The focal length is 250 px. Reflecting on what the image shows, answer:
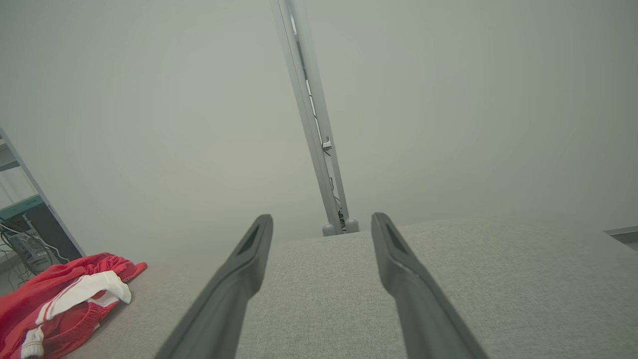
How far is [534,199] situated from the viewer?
0.67 meters

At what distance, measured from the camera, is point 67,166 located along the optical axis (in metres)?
0.75

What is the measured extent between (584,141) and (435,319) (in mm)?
849

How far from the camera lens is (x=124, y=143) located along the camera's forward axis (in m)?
0.71

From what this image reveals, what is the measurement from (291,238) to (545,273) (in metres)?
0.62

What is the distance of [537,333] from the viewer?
21.4 cm

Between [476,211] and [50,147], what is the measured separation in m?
1.30

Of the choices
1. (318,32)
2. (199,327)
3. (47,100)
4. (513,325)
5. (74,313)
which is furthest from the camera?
(47,100)

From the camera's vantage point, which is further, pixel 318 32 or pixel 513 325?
pixel 318 32

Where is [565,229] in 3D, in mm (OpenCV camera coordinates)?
(357, 75, 342)

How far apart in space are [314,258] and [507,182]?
0.59m

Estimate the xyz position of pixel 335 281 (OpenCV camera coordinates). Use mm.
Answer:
(22, 141, 333)

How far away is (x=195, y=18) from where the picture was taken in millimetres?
579

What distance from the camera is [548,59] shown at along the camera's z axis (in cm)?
54.2

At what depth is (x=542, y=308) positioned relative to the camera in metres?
0.23

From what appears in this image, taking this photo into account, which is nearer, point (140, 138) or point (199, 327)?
point (199, 327)

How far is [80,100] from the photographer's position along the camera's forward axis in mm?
669

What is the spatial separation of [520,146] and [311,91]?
1.823ft

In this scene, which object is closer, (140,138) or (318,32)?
(318,32)

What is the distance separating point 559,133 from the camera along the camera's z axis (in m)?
0.60

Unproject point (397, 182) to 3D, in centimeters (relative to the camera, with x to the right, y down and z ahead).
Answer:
(22.0, 1.5, 69.3)

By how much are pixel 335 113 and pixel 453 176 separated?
0.36m

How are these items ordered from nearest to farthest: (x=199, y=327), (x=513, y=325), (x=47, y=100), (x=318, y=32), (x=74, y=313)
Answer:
(x=199, y=327), (x=513, y=325), (x=74, y=313), (x=318, y=32), (x=47, y=100)
